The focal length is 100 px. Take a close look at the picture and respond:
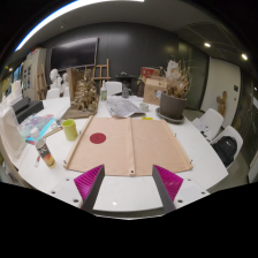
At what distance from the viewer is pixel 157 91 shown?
99.2 centimetres

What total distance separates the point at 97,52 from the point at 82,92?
2.100m

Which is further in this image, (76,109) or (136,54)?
(136,54)

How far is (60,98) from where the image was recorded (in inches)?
45.08

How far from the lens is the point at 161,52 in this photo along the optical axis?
2100 millimetres

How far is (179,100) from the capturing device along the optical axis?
657mm

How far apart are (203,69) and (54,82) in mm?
5156

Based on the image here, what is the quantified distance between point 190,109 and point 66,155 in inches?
171.33

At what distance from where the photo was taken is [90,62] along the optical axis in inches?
78.90

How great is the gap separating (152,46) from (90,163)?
2995 mm

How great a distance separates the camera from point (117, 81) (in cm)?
236.9

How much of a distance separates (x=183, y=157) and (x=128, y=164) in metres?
0.277

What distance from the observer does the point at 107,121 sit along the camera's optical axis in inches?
26.67

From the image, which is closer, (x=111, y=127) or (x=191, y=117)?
(x=111, y=127)

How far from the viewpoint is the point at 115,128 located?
61.7 centimetres

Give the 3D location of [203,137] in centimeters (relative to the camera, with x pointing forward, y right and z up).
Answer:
(61.1, 56.1, -7.0)

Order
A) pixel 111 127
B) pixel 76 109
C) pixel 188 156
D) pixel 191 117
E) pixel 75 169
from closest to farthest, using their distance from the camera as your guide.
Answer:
1. pixel 75 169
2. pixel 188 156
3. pixel 111 127
4. pixel 76 109
5. pixel 191 117

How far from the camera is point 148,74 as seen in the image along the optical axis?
6.781ft

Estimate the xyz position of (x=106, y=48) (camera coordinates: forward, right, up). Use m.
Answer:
(1.931, -0.598, 2.059)

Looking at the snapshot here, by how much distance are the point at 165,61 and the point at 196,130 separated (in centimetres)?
252.6

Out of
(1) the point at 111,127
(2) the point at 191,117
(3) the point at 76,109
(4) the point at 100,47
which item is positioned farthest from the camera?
(2) the point at 191,117

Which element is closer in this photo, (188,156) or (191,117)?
(188,156)

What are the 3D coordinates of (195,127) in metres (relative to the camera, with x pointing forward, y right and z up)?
(0.736, 0.567, 0.010)
